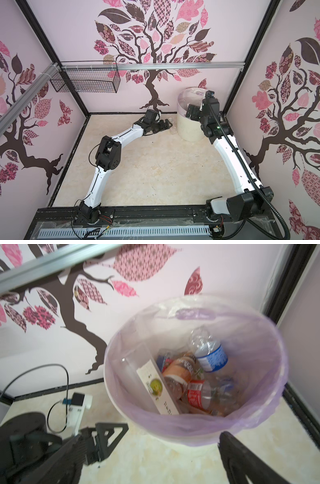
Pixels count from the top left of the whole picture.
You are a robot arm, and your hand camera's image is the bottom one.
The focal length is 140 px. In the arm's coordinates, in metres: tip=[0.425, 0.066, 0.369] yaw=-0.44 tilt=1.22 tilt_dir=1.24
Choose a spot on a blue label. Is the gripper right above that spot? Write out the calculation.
Blue label: pixel (211, 356)
Going straight down, the gripper lands at: (188, 480)
Offset right in the picture ≈ 0.095 m
Offset up in the picture ≈ 0.178 m
Picture right, in the arm's axes = (cos(yaw), sin(yaw)) = (cos(-0.44), sin(-0.44)) = (0.905, -0.426)
Picture up, in the arm's axes = (-sin(yaw), cos(yaw)) = (0.426, 0.905)
Move = offset right × picture right + offset up × picture up = 0.095 × (0.905, -0.426) + 0.178 × (0.426, 0.905) = (0.162, 0.121) m
Goal = tip + move = (0.425, 0.066) + (0.162, 0.121) = (0.587, 0.187) m
Distance to move = √(0.162² + 0.121²) = 0.202 m
Lined up (within 0.02 m)? 0.202 ≥ 0.02, so no
